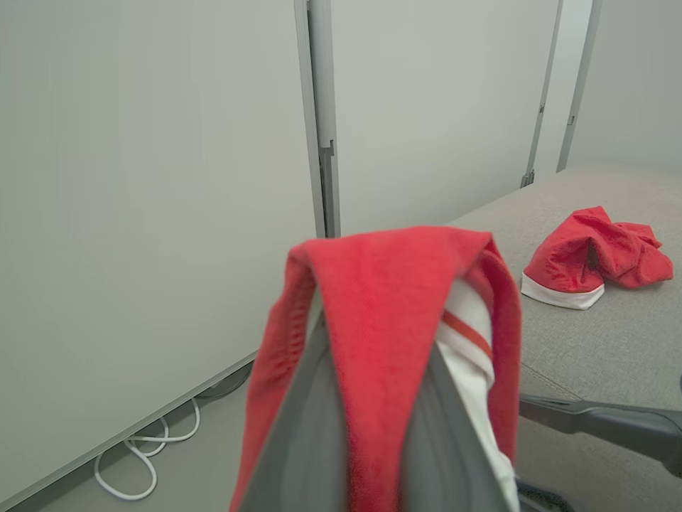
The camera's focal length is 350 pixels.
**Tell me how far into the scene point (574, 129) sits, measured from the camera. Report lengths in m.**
1.26 metres.

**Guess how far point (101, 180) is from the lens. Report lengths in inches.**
20 inches.

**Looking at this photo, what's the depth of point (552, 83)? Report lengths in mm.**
1235 millimetres.

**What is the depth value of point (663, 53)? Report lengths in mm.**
945 millimetres.

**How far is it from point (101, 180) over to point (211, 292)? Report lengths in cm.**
26 centimetres.

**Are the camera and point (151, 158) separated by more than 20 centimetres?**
Yes.

